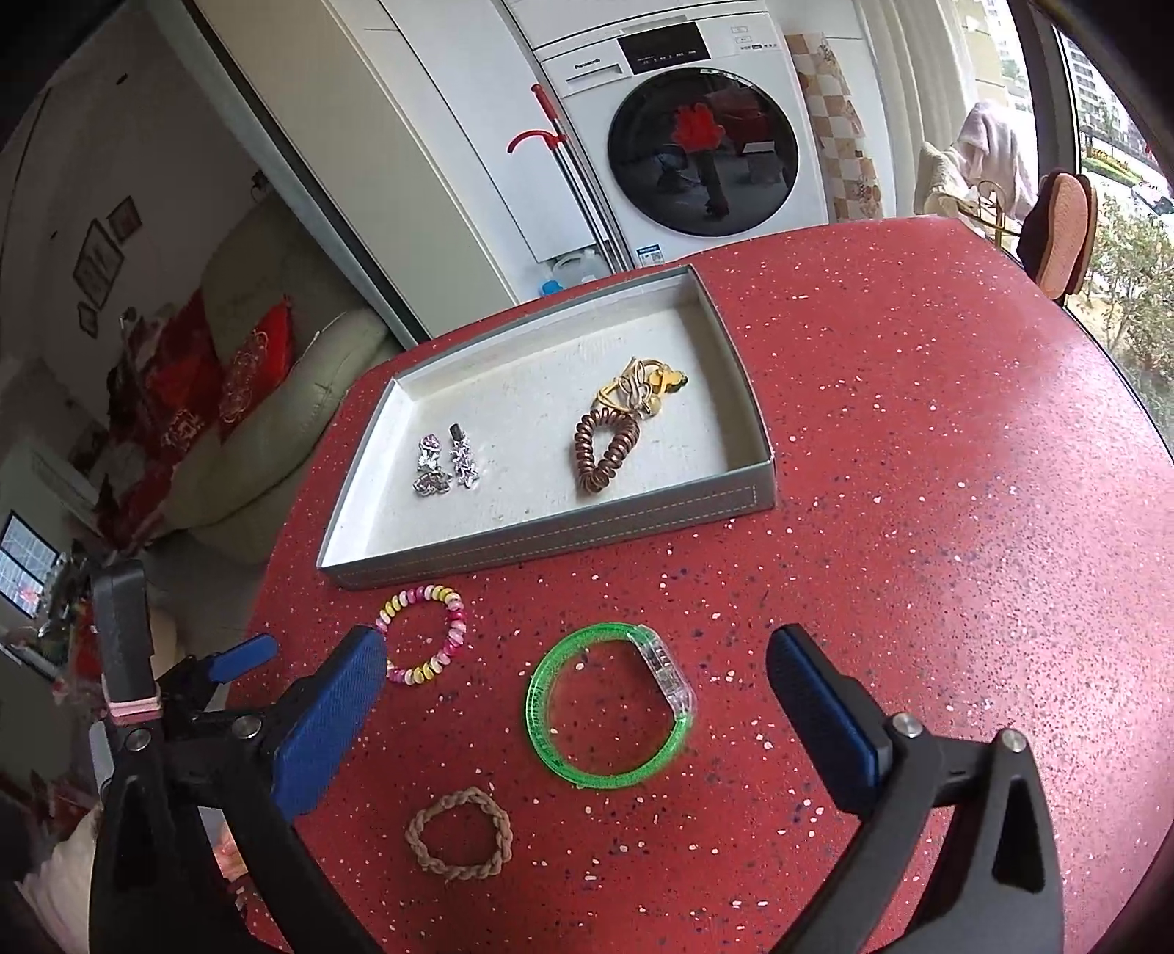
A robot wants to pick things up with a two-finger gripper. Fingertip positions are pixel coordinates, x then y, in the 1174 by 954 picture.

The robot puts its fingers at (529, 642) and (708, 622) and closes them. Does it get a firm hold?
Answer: No

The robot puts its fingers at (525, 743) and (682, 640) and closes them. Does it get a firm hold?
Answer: Yes

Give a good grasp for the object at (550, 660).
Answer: [[562, 791], [655, 619]]

